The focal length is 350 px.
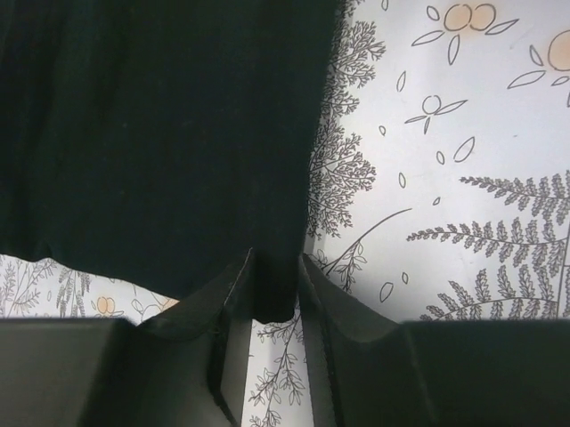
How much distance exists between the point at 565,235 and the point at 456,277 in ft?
0.114

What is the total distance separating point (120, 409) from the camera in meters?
0.036

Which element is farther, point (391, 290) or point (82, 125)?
point (82, 125)

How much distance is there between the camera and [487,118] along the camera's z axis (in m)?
0.119

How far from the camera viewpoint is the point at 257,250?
0.155 metres

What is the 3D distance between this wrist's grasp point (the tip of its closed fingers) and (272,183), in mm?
32

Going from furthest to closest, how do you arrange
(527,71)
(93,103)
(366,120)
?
(93,103)
(366,120)
(527,71)

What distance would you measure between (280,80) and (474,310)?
0.118 m

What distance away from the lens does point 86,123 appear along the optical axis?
0.202 metres

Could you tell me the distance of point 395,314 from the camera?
0.134 metres

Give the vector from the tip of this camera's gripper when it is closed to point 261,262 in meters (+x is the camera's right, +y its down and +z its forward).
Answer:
(-0.006, 0.002, 0.004)

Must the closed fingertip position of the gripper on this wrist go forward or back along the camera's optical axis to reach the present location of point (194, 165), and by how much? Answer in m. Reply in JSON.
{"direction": "forward", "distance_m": 0.021}

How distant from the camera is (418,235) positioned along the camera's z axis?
130mm

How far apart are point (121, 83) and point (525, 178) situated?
0.639 ft

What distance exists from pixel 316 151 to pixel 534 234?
8.4 centimetres

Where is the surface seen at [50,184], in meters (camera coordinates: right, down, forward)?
(-0.143, -0.020, 0.218)

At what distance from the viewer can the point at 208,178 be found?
0.167 meters

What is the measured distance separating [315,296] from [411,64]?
0.318 ft

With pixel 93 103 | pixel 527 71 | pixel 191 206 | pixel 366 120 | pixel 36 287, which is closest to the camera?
pixel 527 71

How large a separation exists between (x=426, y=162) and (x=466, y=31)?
0.048 m

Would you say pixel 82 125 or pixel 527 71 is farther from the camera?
pixel 82 125

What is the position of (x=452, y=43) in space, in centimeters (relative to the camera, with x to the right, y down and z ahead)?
(6.3, -6.3, 12.5)

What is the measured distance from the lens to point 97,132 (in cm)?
19.9

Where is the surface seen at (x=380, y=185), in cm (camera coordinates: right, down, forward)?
(4.0, -1.2, 13.7)

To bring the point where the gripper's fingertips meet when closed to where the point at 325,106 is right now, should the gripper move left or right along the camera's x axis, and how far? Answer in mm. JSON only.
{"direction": "right", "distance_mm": 22}

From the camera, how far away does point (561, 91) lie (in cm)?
11.0

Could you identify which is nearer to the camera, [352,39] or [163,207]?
[352,39]
